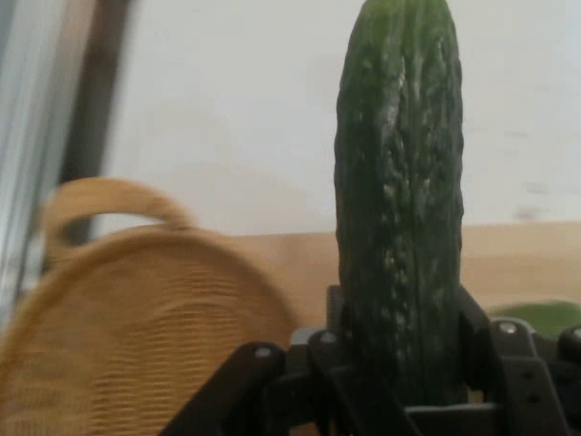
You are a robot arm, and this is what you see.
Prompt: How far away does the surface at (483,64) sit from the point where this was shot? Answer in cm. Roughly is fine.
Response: Approx. 44 centimeters

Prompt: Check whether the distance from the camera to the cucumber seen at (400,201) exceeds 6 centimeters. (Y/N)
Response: Y

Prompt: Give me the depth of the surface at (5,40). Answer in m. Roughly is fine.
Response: Approx. 0.55 meters

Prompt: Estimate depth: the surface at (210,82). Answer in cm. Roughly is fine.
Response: Approx. 51 centimeters

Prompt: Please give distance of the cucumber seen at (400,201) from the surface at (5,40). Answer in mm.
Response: Approx. 532 millimeters

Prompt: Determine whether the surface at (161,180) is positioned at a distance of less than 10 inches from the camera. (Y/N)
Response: N

